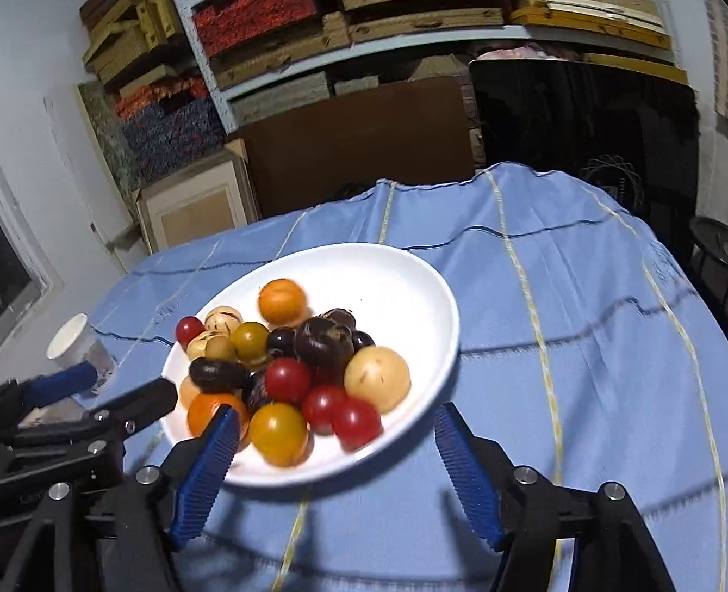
| camera proximity the point at x=342, y=366 vs the plate seen at x=424, y=300 | The point at x=342, y=366. |
| closer one (the point at x=447, y=143, the point at x=246, y=350) | The point at x=246, y=350. |
| the point at x=250, y=141 vs the point at x=293, y=312 depth delta | 85.1 cm. |
| the point at x=386, y=552 behind the point at x=140, y=428 (depth) | 3.6 cm. |
| distance from the point at x=246, y=350 to the plate seen at x=424, y=300 | 15.1 cm. |
